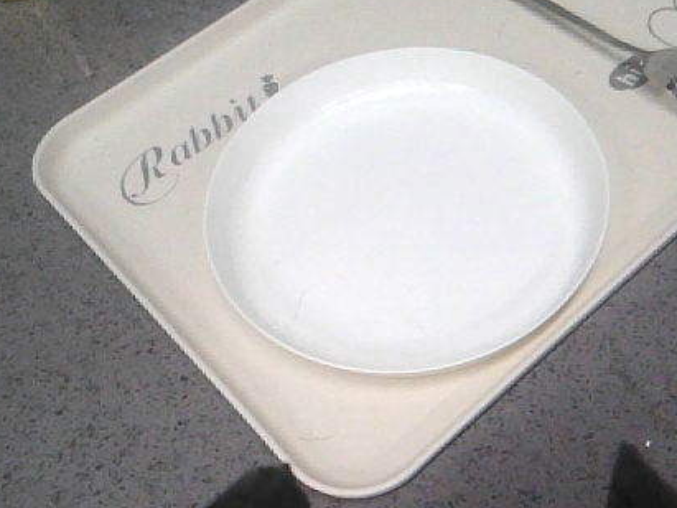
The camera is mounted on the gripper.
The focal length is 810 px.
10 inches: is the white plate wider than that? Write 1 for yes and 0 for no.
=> 0
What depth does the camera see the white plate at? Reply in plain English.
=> Its depth is about 15.1 inches.
